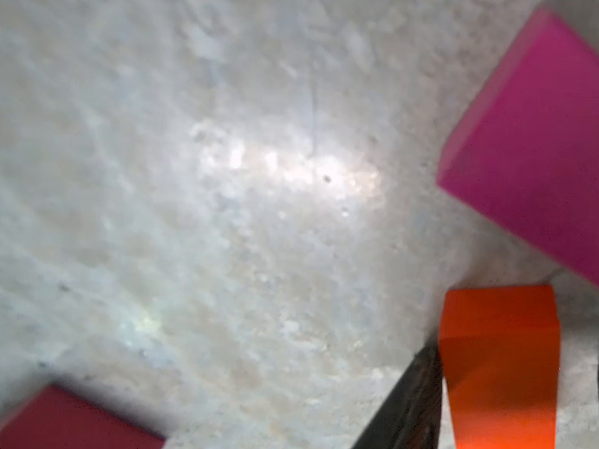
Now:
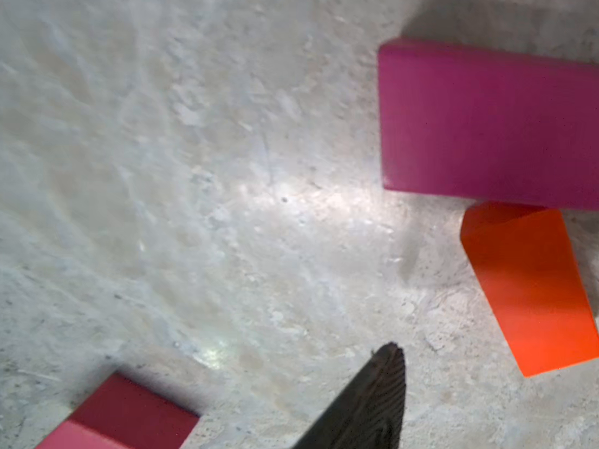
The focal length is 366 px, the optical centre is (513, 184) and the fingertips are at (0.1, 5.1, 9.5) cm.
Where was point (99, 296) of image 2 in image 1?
[36, 285]
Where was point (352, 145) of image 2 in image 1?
[437, 115]
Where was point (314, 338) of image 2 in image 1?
[334, 355]
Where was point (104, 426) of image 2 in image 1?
out of view
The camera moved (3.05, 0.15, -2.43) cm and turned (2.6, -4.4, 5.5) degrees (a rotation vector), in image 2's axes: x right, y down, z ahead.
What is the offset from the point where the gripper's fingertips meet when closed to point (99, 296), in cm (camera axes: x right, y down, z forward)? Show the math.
In image 1: (36, 285)
Lens distortion: small
Corrected for the turn = (36, 285) rotated by (-2.6, 4.4, -5.5) degrees = (110, 334)
Shift in y = 334 - 296 = 38 px
Pixels from centre = 334 - 184 = 150 px
Depth = (focal length × move down - pixels from centre × move ahead) / shift = (366 × 0.15 - 150 × (-2.43)) / 38 = (54.9 - (-364.5)) / 38 = 419.4 / 38 = 11.0 cm
Right of the camera ≈ -12.5 cm
Down from the camera ≈ 3.1 cm
Offset = (right, down, depth) - fingertips = (-12.5, 3.1, 11.0) - (0.1, 5.1, 9.5) = (-12.6, -2.0, 1.5) cm
Between the fingers? no
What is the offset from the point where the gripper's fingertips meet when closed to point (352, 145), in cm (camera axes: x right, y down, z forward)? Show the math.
In image 1: (437, 115)
Lens distortion: small
Corrected for the turn = (437, 115) rotated by (-2.6, 4.4, -5.5) degrees = (461, 139)
Shift in x = 461 - 352 = 109 px
Pixels from centre = 461 - 513 = -52 px
Depth = (focal length × move right - pixels from centre × move ahead) / shift = (366 × 3.05 - (-52) × (-2.43)) / 109 = (1116.3 - 126.36) / 109 = 989.94 / 109 = 9.1 cm
Right of the camera = (x - centre x) × depth / focal length = (352 - 513) × 9.1 / 366 = -4.0 cm
Down from the camera = (y - centre y) × depth / focal length = (145 - 184) × 9.1 / 366 = -1.0 cm
Offset = (right, down, depth) - fingertips = (-4.0, -1.0, 9.1) - (0.1, 5.1, 9.5) = (-4.1, -6.1, -0.4) cm
Between the fingers? no
